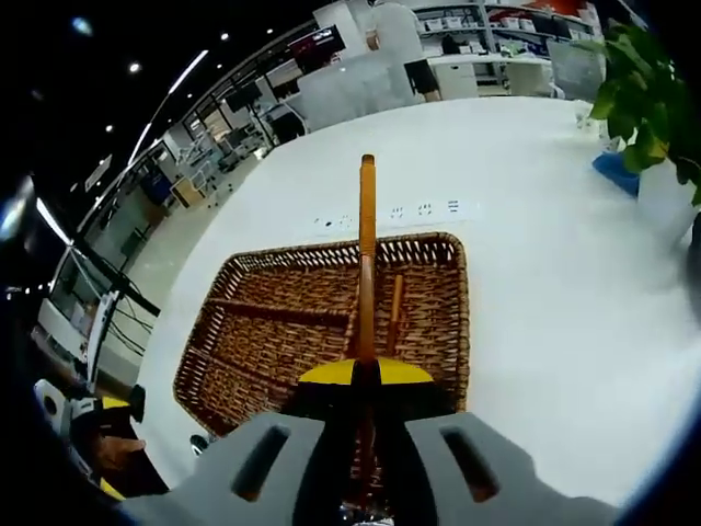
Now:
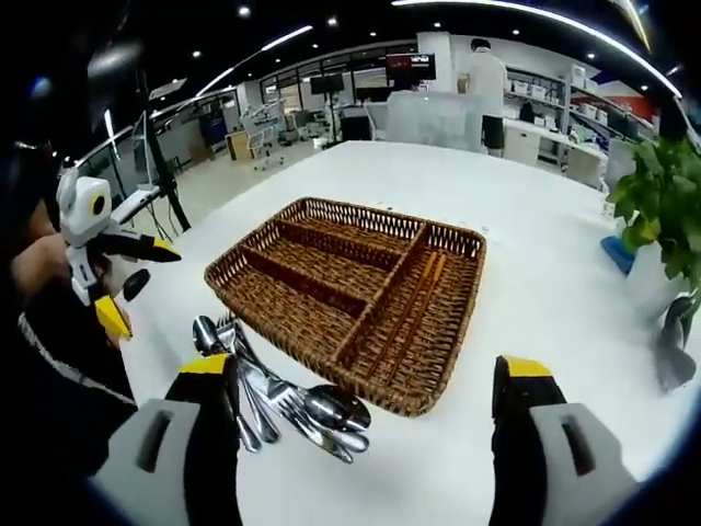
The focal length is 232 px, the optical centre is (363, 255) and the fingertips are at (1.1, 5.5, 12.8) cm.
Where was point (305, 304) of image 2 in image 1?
[272, 399]
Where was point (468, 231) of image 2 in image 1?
[431, 235]
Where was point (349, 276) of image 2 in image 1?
[305, 350]
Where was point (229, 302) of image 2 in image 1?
[208, 414]
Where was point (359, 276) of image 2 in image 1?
[316, 347]
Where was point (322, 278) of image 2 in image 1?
[277, 364]
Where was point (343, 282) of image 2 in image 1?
[300, 360]
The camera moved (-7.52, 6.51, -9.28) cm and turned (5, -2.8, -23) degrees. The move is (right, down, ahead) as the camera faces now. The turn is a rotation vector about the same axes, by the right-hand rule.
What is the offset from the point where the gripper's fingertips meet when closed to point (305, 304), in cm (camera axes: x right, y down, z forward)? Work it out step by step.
Match in image 1: (272, 399)
Lens distortion: too large to triangulate
Depth ≈ 30.0 cm
Right of the camera ≈ -7.8 cm
Down from the camera ≈ 6.5 cm
From the fingertips = (right, down, depth) - fingertips = (-7.8, 6.5, 30.0) - (1.1, 5.5, 12.8) = (-8.9, 1.0, 17.2) cm
Between the fingers? no
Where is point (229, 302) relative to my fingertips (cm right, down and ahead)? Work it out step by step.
Match in image 1: (208, 414)
Lens distortion: too large to triangulate
Depth ≈ 26.8 cm
Right of the camera ≈ -17.9 cm
Down from the camera ≈ 6.3 cm
From the fingertips = (right, down, depth) - fingertips = (-17.9, 6.3, 26.8) - (1.1, 5.5, 12.8) = (-19.0, 0.8, 14.0) cm
Between the fingers? no
